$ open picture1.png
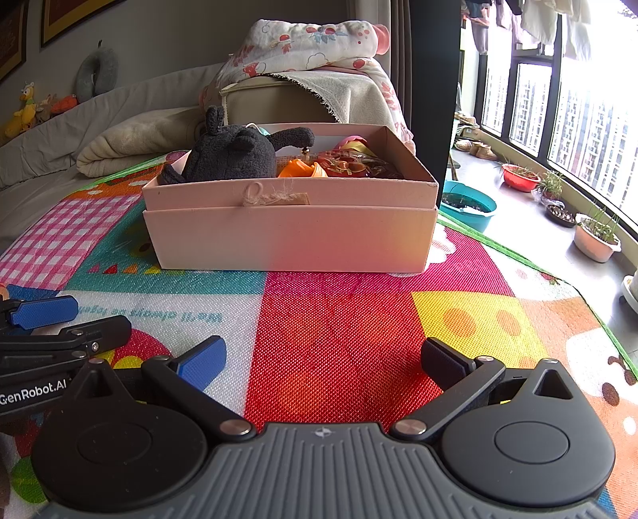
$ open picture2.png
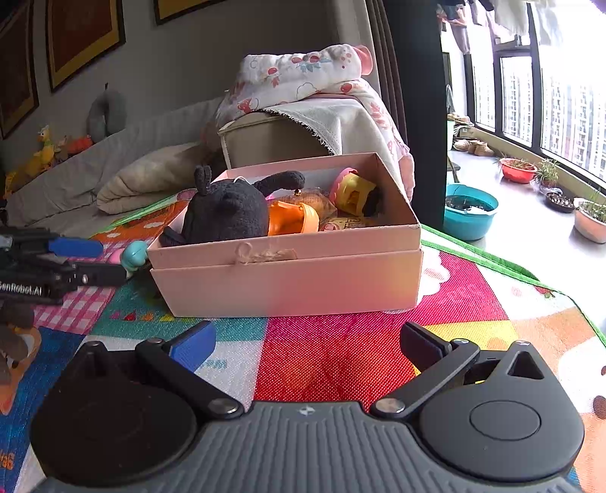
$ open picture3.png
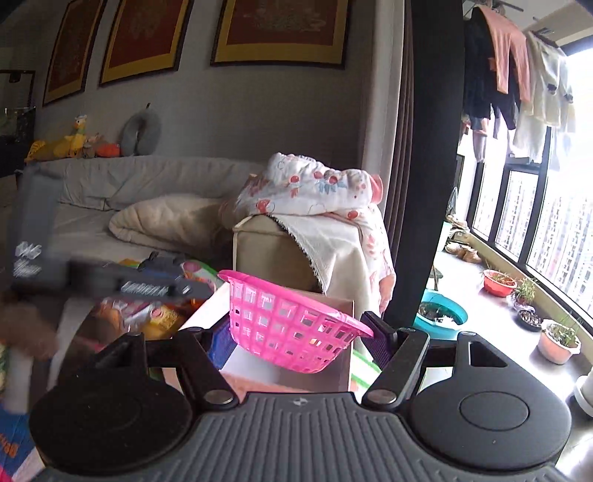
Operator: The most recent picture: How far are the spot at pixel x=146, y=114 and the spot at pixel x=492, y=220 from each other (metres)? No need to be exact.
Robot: About 3.43 m apart.
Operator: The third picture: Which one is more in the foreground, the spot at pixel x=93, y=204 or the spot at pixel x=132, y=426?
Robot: The spot at pixel x=132, y=426 is the nearer one.
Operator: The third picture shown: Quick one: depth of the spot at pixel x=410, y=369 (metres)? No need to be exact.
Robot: Estimated at 0.07 m.
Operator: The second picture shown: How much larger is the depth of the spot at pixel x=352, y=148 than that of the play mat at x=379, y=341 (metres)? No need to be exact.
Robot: Approximately 0.22 m.
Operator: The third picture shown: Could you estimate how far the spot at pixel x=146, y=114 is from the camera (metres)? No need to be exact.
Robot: Looks like 1.24 m.
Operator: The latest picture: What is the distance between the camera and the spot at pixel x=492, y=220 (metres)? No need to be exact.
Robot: Close to 2.64 m.
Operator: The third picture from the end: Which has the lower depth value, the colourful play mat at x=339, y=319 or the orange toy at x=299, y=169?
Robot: Looks like the colourful play mat.
